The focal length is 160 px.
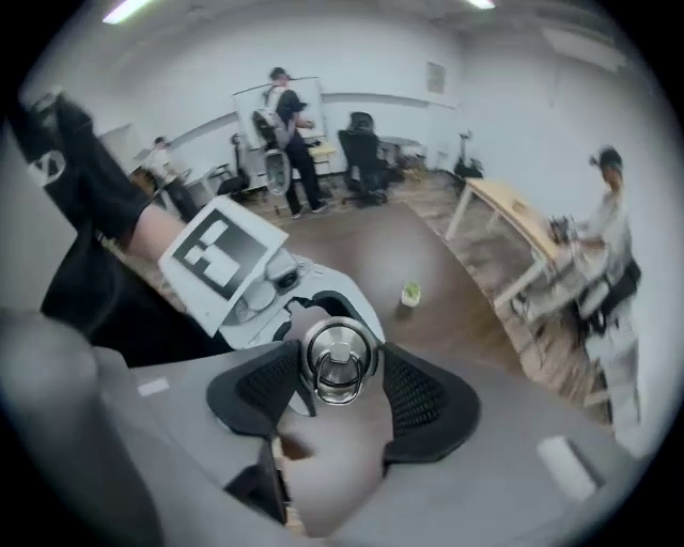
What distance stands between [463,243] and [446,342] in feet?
6.359

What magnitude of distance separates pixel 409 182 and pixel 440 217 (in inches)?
49.02

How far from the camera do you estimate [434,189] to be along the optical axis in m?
2.734

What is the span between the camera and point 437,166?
3.293 meters

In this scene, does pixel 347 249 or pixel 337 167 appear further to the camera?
pixel 337 167

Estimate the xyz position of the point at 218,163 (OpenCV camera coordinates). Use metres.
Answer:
(-2.209, -1.887, 2.205)

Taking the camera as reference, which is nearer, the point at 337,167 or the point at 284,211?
the point at 284,211

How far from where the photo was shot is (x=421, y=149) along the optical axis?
2.856 meters

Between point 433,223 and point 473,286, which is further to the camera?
point 433,223

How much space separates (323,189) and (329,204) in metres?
0.538

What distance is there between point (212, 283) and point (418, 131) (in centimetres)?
418.2

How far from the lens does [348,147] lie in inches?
58.98

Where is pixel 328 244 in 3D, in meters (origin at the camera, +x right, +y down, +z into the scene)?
(-0.051, -0.106, 0.716)

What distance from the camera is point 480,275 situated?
148.8 centimetres

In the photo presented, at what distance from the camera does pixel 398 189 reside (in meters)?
2.691

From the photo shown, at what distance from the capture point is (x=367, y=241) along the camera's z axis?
716mm

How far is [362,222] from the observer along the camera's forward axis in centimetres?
80.1

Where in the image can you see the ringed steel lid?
(337, 358)
